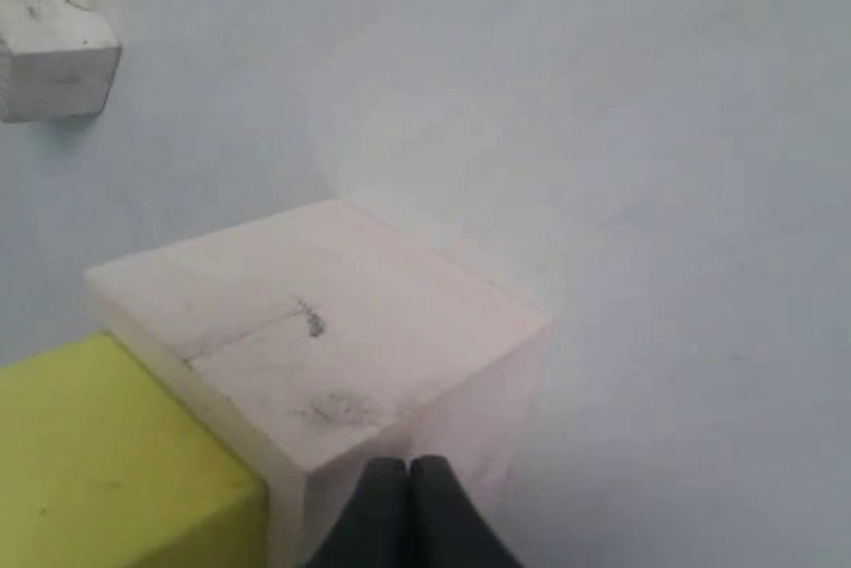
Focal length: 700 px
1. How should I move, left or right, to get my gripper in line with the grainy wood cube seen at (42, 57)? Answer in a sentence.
From the hand's current position, the grainy wood cube seen at (42, 57) is to the left.
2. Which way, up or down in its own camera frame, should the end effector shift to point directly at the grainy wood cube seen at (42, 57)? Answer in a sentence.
Per the wrist feed, pointing the jaws at the grainy wood cube seen at (42, 57) needs a move up.
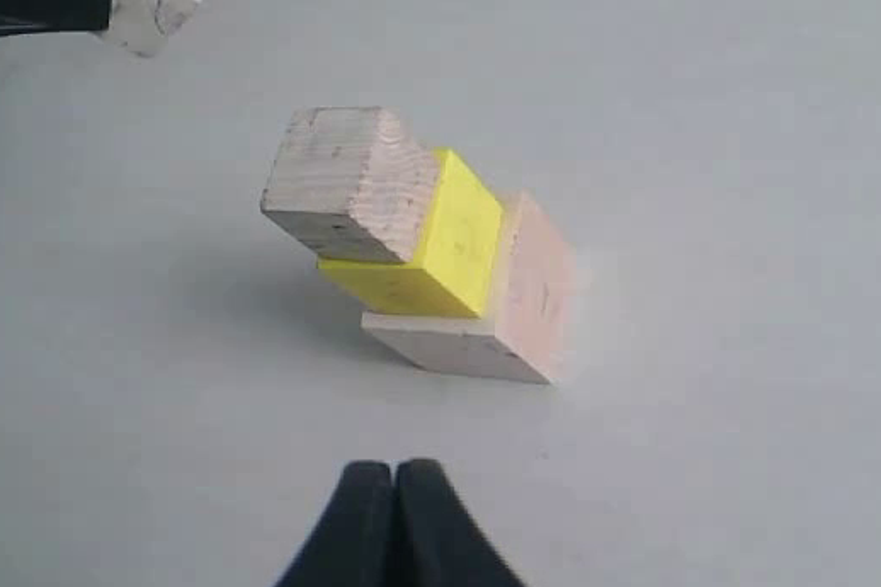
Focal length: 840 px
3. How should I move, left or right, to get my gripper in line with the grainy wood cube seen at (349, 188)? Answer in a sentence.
From the hand's current position, the grainy wood cube seen at (349, 188) is to the left.
